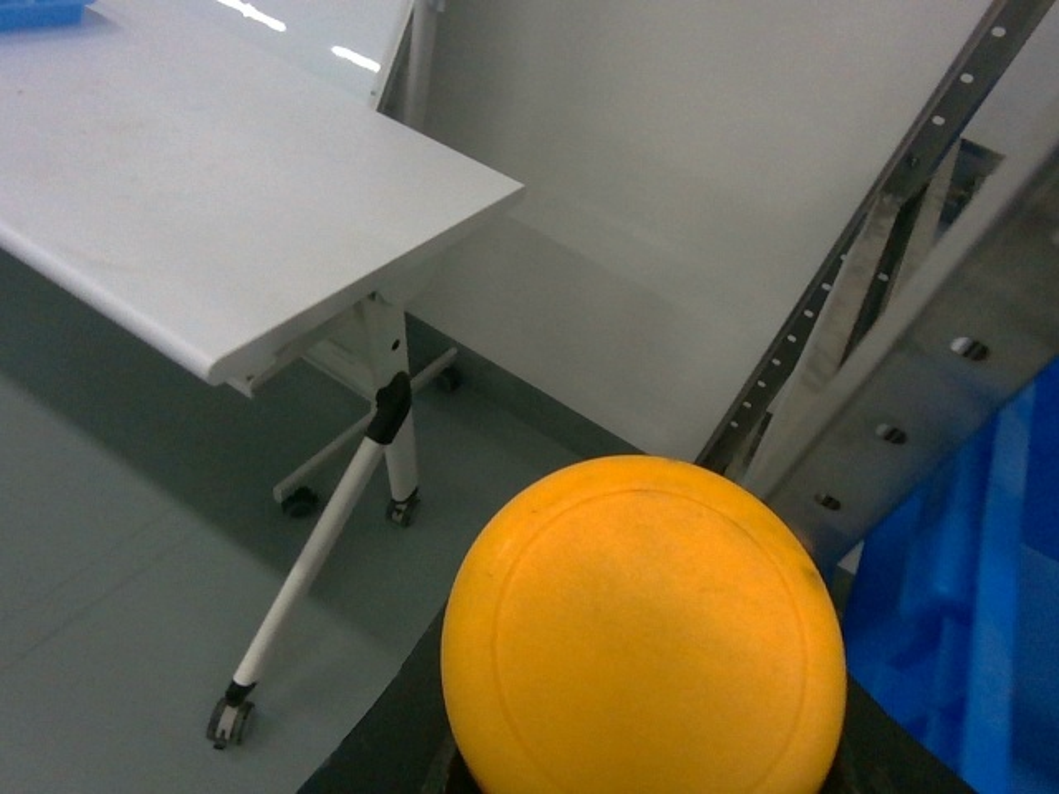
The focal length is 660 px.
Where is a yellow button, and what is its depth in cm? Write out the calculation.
Pixel: (641, 640)
Endpoints: (444, 625), (838, 625)
Size in the image = 838 - 444 = 394 px
Actual size ≈ 4.1 cm
Depth = focal length × actual size / size in the image = 660 × 4.1 / 394 = 6.9 cm
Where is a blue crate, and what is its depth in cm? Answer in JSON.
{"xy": [950, 632], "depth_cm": 26.2}
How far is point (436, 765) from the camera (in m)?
0.064
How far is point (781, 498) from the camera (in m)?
0.330
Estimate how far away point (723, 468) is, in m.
1.101
